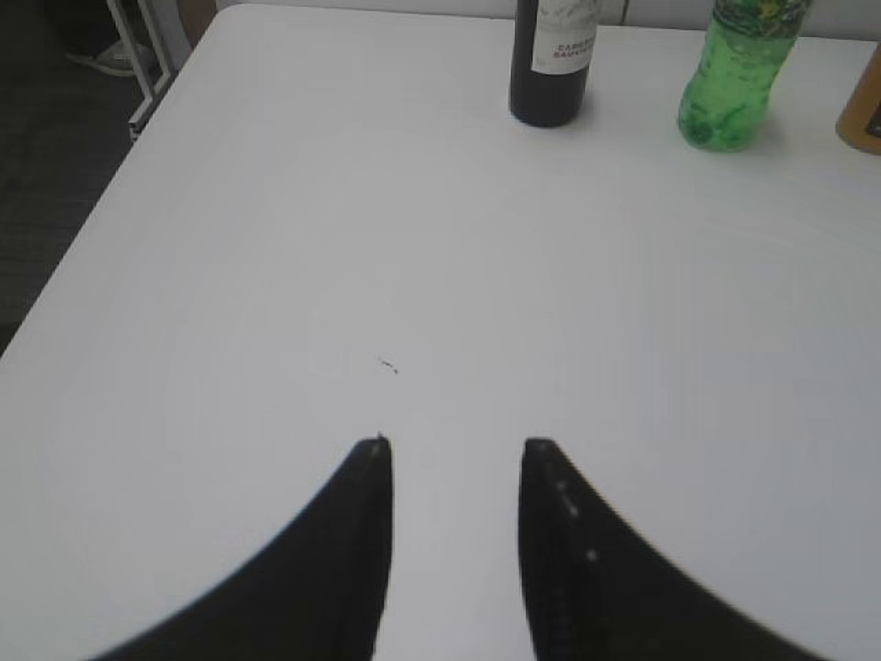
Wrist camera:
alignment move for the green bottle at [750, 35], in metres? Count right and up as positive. 0.191, 0.086
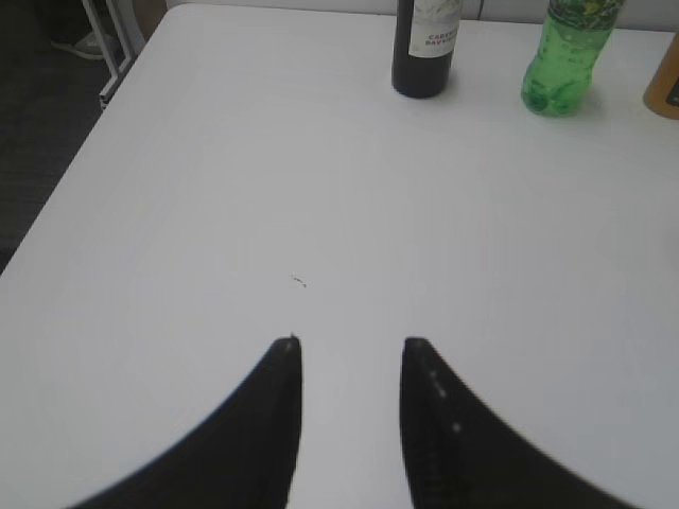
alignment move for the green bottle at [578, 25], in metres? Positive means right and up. 0.190, 0.086
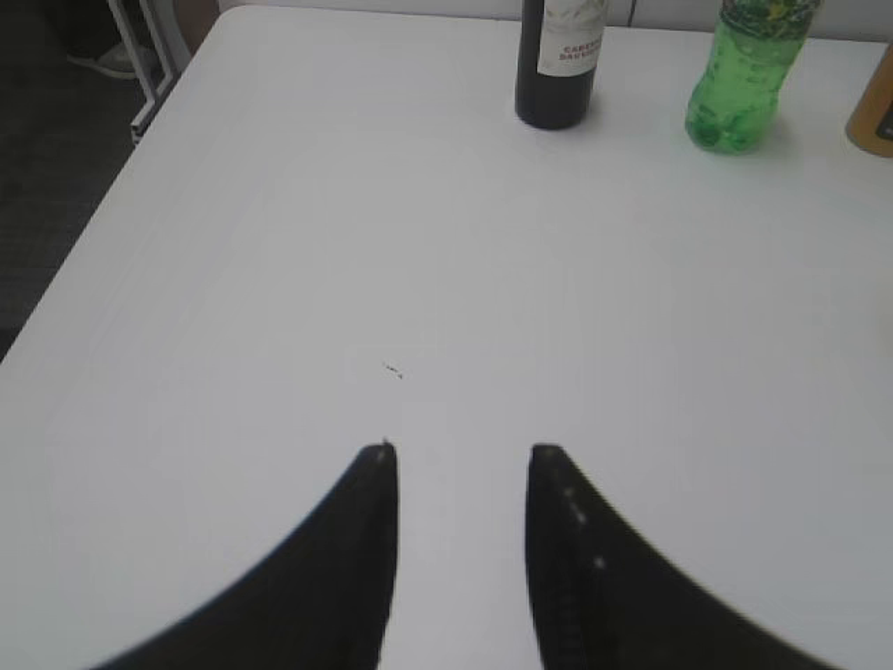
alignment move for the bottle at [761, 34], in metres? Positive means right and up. 0.190, 0.086
